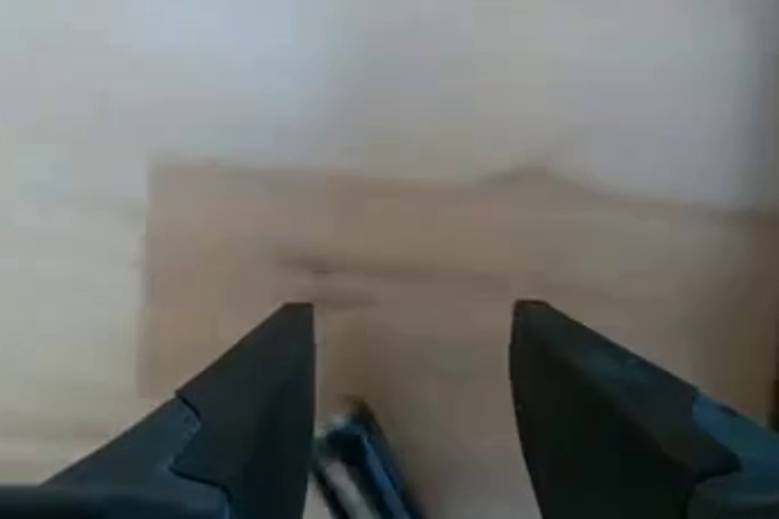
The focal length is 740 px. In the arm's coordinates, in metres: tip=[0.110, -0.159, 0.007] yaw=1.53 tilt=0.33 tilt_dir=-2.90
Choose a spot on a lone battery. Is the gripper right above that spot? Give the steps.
Lone battery: at (379, 504)
Going straight down, the gripper lands at: (407, 321)
Offset right in the picture ~ -0.005 m
Offset up in the picture ~ -0.031 m
Picture right, in the arm's axes = (cos(yaw), sin(yaw)) = (cos(1.53), sin(1.53)) = (0.041, 0.999)
Picture up, in the arm's axes = (-sin(yaw), cos(yaw)) = (-0.999, 0.041)
Move = offset right * picture right + offset up * picture up = -0.005 * (0.041, 0.999) + (-0.031) * (-0.999, 0.041) = (0.031, -0.006) m
Target = tip + move = (0.110, -0.159) + (0.031, -0.006) = (0.141, -0.165) m
Distance to move = sqrt(0.031**2 + (-0.006)**2) = 0.032 m
Lined up (within 0.02 m)? 0.032 >= 0.02, so no
